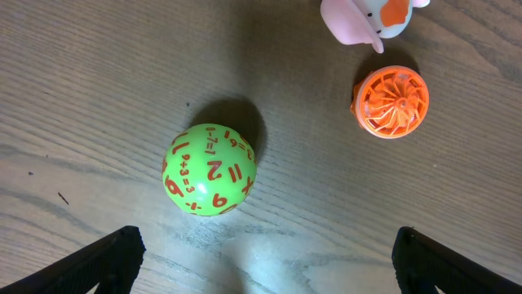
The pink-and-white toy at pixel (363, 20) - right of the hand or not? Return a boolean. True
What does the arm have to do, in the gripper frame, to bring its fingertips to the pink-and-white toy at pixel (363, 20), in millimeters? 62 millimeters right, then 71 millimeters up, then 108 millimeters forward
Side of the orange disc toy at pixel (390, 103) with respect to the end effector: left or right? Right
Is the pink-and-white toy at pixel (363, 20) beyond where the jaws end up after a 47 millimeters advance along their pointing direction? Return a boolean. True
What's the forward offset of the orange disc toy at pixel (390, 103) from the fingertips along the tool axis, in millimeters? 111 millimeters
